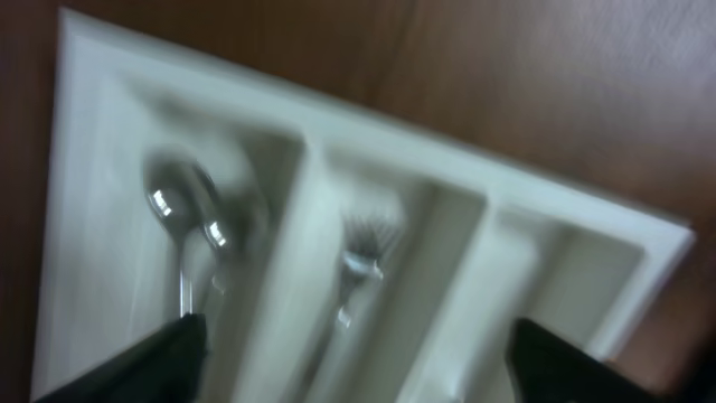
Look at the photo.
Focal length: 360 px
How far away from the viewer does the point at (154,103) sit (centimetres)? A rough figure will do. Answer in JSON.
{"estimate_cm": 21}
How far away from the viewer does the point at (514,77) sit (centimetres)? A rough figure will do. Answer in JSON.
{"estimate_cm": 22}
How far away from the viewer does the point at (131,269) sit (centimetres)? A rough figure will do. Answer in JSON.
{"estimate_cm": 24}
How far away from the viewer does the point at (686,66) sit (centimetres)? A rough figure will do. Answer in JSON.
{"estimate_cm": 23}
